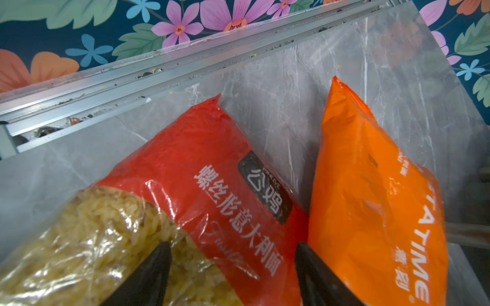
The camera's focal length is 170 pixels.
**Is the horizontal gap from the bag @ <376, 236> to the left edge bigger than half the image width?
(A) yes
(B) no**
A

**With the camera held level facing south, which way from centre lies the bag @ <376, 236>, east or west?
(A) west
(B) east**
A

